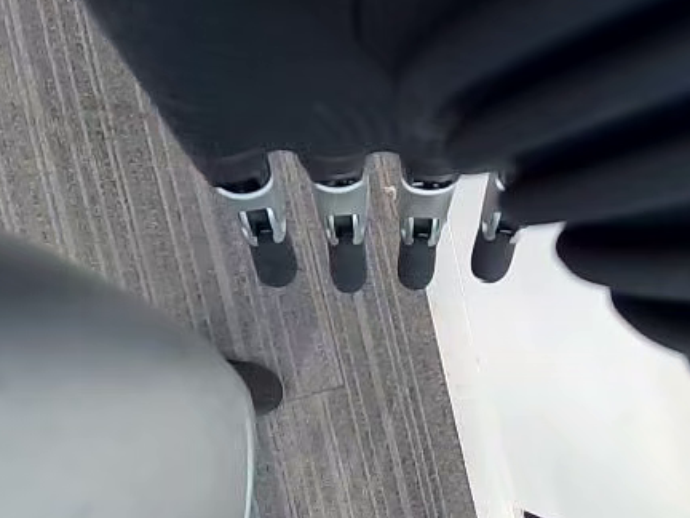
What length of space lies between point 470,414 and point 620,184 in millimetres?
626

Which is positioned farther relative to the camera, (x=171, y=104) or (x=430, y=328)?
(x=430, y=328)

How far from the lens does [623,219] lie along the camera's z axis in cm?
6.6

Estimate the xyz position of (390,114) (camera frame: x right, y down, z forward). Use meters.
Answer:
(0.008, -0.023, 0.080)

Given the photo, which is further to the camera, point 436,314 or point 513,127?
point 436,314

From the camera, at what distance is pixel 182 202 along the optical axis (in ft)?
2.077

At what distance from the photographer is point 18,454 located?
0.128 m

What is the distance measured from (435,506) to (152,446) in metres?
0.597

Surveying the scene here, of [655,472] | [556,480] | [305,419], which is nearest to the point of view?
[655,472]

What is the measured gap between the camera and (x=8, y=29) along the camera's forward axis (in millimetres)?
609

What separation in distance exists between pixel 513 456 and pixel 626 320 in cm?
54.3

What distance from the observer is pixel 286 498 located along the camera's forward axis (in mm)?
602

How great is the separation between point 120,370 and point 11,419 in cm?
4.0

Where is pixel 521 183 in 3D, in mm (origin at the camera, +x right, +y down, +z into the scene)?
(28, -12, 75)

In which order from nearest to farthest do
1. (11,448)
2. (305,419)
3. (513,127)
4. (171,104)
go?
(513,127) → (171,104) → (11,448) → (305,419)

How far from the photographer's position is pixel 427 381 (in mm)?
678

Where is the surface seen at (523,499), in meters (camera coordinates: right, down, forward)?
(0.213, 0.287, 0.544)

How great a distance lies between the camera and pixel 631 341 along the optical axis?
34.7 cm

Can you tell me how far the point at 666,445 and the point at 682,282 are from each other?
0.358m

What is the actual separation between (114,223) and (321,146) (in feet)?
1.898

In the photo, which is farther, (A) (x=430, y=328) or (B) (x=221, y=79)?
(A) (x=430, y=328)

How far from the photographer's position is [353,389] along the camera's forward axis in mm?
647

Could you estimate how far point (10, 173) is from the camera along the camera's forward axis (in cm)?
59.0
